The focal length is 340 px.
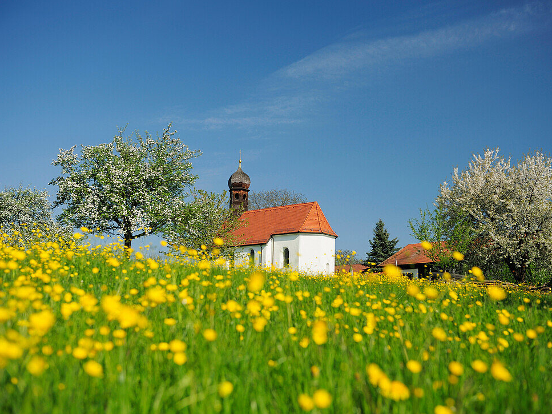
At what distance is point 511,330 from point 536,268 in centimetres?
2507

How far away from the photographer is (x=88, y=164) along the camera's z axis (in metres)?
26.7

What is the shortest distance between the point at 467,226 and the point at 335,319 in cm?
2501

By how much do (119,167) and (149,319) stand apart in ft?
82.1

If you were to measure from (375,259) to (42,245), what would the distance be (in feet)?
143

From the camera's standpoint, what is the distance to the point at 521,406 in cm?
208

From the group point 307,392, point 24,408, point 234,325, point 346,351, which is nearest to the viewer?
point 24,408

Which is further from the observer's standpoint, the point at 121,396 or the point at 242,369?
the point at 242,369

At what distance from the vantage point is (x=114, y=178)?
992 inches

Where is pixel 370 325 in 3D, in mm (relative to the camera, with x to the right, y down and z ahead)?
(789, 991, 2855)

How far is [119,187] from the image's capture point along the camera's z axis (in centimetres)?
2522

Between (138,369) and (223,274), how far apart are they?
333 centimetres

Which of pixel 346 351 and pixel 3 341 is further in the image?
pixel 346 351

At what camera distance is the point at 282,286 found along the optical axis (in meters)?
5.69

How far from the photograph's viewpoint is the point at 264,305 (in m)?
3.98

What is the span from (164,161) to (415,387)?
27950 millimetres

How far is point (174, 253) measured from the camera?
24.2 feet

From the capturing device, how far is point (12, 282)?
413 cm

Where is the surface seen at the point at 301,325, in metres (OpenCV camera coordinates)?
(0.27, 1.25, 3.61)

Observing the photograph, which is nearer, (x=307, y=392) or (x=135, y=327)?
(x=307, y=392)

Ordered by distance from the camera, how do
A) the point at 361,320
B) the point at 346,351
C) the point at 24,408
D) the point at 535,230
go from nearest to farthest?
the point at 24,408 → the point at 346,351 → the point at 361,320 → the point at 535,230

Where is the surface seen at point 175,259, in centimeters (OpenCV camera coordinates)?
(-205, 107, 705)

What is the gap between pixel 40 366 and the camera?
4.83 ft
